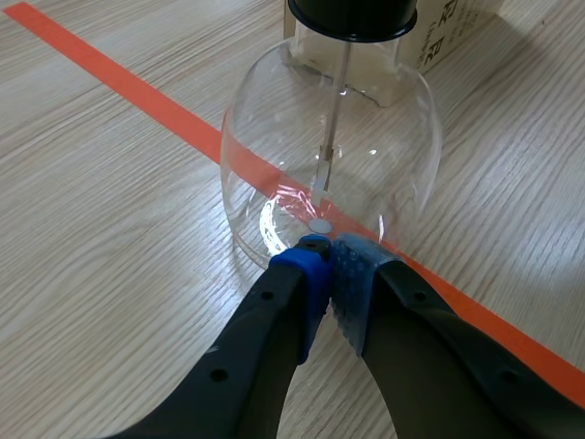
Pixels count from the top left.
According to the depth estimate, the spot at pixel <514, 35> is 33.6 cm from the camera.
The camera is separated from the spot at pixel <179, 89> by 27.9 cm.
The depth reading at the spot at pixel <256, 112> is 14.8 cm.
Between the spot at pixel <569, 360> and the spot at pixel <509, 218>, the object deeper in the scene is the spot at pixel <509, 218>.
